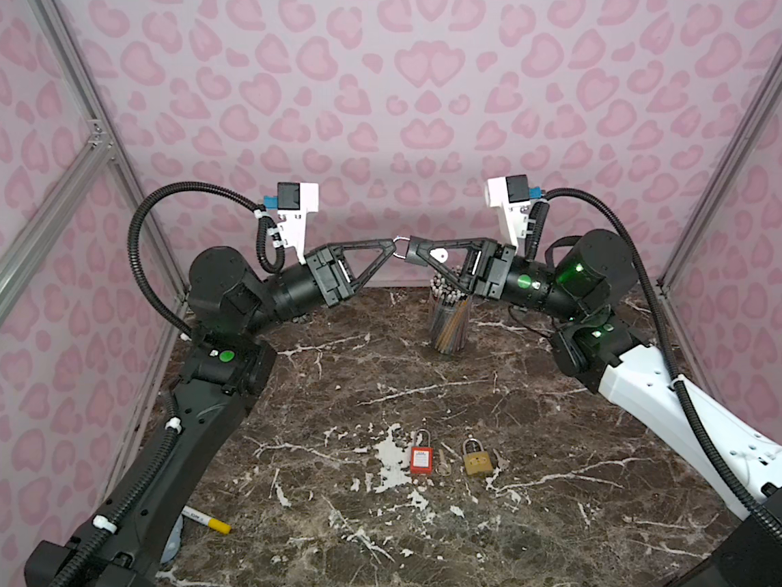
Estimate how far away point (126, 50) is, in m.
0.86
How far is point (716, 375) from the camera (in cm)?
110.9
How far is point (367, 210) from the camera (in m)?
1.11
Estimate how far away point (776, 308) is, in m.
0.93
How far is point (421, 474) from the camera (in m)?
0.93
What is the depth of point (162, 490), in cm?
44.7
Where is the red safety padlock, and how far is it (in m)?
(423, 460), 0.925 m
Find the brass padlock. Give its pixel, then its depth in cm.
(477, 461), 92.9 cm
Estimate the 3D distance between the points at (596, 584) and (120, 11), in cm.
118.9
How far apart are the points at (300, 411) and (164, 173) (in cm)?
55.1
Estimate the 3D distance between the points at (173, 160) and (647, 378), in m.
0.94
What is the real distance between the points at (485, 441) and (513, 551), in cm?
19.7
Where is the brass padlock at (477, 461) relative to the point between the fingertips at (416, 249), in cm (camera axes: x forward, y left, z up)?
33.0, -12.3, -33.5
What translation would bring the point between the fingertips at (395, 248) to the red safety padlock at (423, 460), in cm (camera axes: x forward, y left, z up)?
32.1, -4.9, -33.3
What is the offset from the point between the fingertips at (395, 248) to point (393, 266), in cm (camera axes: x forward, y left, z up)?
0.3, 0.2, -2.1
